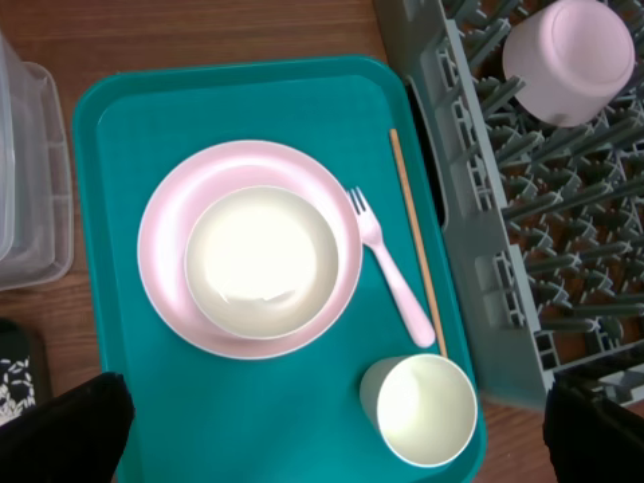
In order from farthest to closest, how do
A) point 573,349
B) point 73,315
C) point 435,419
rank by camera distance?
point 573,349 → point 73,315 → point 435,419

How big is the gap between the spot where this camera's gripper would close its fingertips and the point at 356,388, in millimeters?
305

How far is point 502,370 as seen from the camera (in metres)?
0.356

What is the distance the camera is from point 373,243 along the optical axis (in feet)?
1.309

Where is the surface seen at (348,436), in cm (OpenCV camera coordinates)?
(2.3, 16.9, 37.5)

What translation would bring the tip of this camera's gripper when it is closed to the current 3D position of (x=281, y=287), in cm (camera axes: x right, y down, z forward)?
(-3.8, 0.6, 28.9)

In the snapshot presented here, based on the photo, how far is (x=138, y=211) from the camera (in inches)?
14.97

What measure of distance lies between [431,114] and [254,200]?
0.583ft

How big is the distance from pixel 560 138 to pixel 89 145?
441 millimetres

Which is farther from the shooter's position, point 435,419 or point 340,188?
point 340,188

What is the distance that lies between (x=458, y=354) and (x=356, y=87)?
0.904ft

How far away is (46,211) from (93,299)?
0.086 meters

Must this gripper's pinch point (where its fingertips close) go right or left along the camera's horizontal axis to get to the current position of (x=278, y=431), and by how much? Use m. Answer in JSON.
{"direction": "left", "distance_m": 0.039}

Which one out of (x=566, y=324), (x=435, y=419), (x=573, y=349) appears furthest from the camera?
(x=573, y=349)

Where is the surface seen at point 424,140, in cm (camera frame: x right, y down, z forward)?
(9.9, -9.7, 41.6)

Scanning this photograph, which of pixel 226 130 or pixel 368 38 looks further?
pixel 368 38

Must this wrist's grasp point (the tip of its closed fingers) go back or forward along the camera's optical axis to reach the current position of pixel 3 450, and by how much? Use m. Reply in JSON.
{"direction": "back", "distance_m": 0.032}

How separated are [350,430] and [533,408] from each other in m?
0.151

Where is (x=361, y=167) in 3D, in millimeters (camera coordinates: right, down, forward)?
(39, -72, 420)

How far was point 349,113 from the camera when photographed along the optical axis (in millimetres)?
428

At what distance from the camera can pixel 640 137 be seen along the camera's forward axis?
0.447 metres

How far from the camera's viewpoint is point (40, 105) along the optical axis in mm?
380

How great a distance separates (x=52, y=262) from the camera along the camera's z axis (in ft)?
1.168

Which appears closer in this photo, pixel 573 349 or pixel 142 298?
pixel 142 298

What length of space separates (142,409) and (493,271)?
0.998 ft

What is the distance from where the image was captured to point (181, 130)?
39.9 centimetres

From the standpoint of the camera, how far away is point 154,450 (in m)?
0.350
